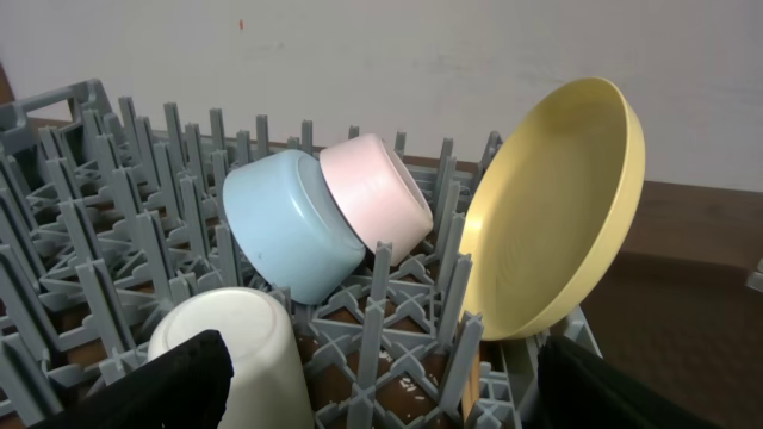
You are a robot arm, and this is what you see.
In the pointing direction, the distance still to close between the jaws and the grey pegged plastic dish rack near column 117, row 246 is 0.22 m.
In this image, the grey pegged plastic dish rack near column 117, row 246 sits on the gripper's left.
